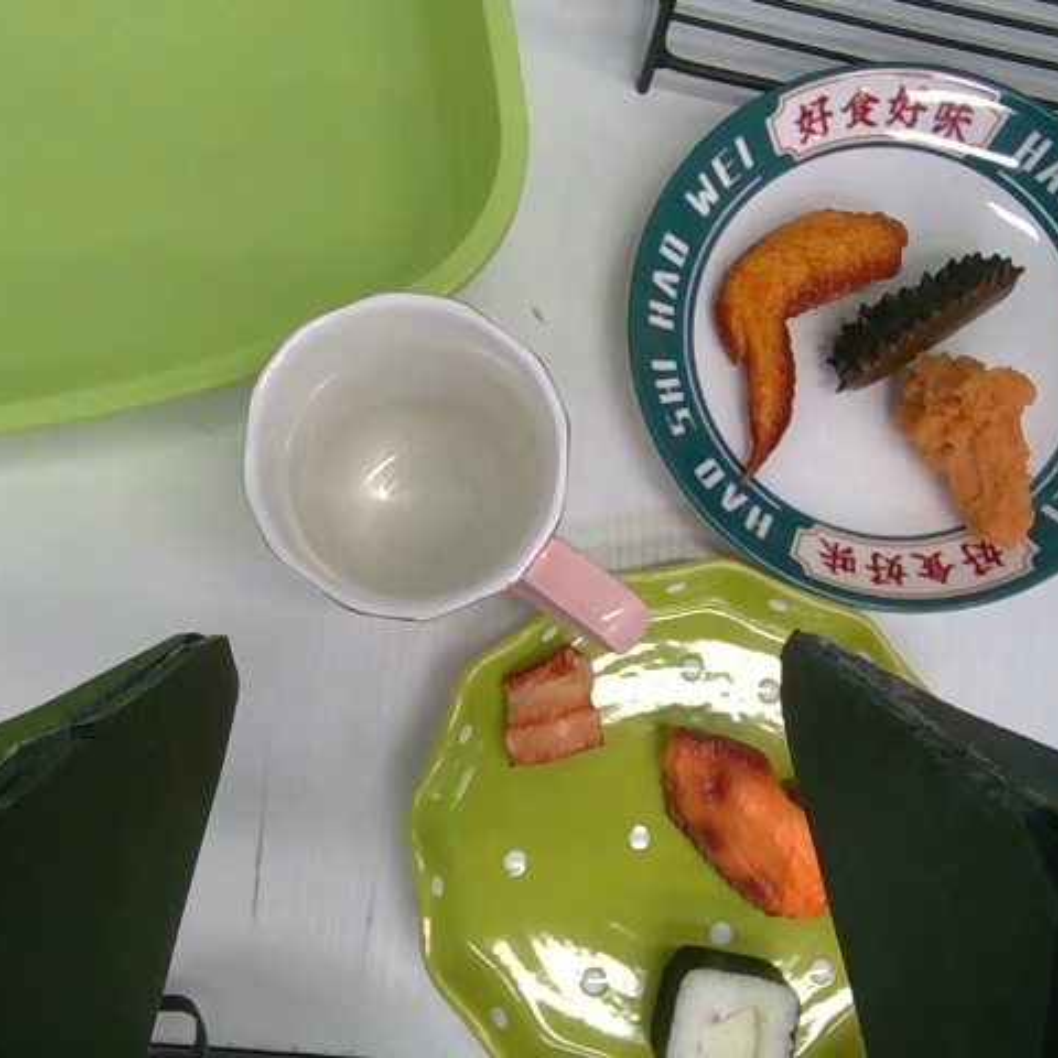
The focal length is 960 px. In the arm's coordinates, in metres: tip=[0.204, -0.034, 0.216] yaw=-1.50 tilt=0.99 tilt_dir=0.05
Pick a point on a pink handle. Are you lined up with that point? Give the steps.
Pink handle: pixel (567, 585)
Where the gripper would land if lowered straight down: (493, 653)
Gap right in the image ≈ 0.018 m
Gap up in the image ≈ 0.018 m
Image right, in the arm's axes = (cos(yaw), sin(yaw)) = (cos(-1.50), sin(-1.50)) = (0.071, -0.997)
Image up, in the arm's axes = (-sin(yaw), cos(yaw)) = (0.997, 0.071)
Move = gap right · image right + gap up · image up = 0.018 · (0.071, -0.997) + 0.018 · (0.997, 0.071) = (0.019, -0.017) m
New position = tip + move = (0.204, -0.034) + (0.019, -0.017) = (0.223, -0.051) m
Length of the move = √(0.019² + (-0.017)²) = 0.025 m
Lined up (within 0.02 m)? 0.025 ≥ 0.02, so no
